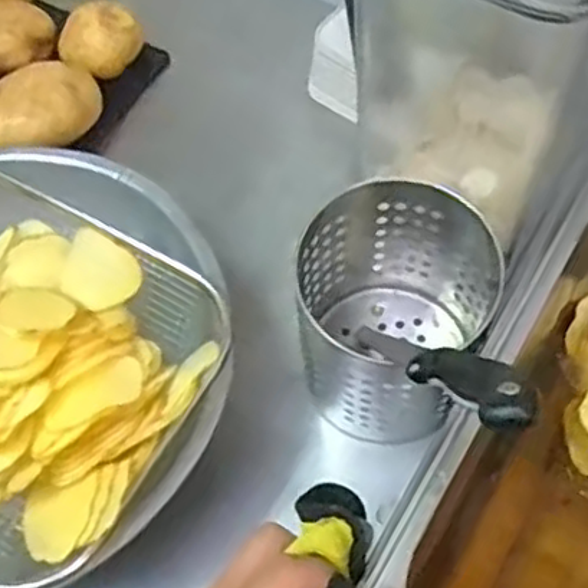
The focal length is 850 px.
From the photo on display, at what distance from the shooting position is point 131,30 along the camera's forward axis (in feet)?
2.304

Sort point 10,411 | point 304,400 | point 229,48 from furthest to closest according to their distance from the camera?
point 229,48
point 304,400
point 10,411

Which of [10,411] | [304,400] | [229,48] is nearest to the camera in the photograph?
[10,411]

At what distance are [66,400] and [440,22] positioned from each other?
399 mm

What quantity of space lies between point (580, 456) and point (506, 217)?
15.9 cm

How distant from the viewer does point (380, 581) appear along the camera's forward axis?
376 millimetres

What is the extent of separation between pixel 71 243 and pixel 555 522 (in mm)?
340

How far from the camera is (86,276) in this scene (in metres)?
0.530

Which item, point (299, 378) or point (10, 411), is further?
point (299, 378)

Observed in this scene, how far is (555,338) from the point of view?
21.20 inches

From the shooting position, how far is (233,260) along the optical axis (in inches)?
24.51

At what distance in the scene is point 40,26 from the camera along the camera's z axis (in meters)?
0.717

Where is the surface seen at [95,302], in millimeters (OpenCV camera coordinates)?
(-122, 6, 527)

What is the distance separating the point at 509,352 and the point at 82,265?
26.4 cm

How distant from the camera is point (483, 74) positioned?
644mm

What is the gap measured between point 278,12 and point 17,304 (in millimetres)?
445

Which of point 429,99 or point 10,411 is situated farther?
point 429,99

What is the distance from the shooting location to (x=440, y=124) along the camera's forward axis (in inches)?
24.47

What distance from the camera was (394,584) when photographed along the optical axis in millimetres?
376

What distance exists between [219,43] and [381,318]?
1.151 feet

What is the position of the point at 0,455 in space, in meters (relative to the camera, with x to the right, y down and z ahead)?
(-0.161, 0.089, 0.471)

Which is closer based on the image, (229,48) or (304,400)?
(304,400)

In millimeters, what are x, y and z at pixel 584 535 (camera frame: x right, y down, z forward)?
(171, 142, 492)
